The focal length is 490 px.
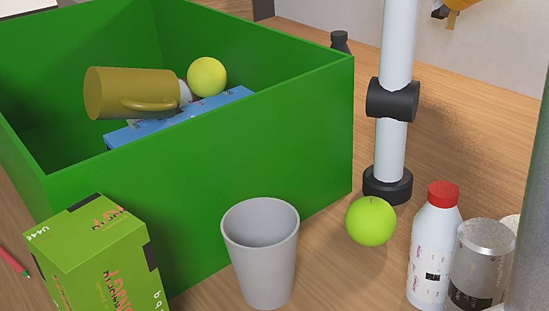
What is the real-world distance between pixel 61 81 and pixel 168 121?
17.92 inches

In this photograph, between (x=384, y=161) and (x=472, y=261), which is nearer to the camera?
(x=472, y=261)

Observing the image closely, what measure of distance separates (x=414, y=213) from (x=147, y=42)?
70.1 centimetres

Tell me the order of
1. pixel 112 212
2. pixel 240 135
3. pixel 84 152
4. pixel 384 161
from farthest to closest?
pixel 84 152, pixel 384 161, pixel 240 135, pixel 112 212

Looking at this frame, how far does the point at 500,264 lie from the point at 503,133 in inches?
18.83

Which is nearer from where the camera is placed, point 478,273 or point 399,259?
point 478,273

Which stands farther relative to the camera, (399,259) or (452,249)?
(399,259)

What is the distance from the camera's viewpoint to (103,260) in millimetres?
399

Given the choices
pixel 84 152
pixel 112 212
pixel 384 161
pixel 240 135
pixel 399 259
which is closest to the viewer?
pixel 112 212

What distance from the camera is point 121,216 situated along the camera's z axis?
429 mm

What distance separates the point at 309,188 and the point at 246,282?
0.604 feet

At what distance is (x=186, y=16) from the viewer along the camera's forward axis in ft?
3.109

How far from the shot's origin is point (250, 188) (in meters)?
0.608

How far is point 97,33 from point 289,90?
0.597m

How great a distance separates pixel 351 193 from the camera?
29.49 inches

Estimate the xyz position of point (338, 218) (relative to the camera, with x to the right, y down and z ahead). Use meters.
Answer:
(0.093, 0.090, 0.703)

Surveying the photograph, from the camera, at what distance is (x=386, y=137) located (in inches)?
26.35

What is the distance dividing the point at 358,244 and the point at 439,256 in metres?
0.159

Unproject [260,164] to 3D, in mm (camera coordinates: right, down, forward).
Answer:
(-17, 11, 603)

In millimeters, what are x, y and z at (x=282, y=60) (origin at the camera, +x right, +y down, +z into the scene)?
(12, -146, 753)

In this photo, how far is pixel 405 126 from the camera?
66.6cm

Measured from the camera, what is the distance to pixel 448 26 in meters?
0.893

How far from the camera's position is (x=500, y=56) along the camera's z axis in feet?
3.255
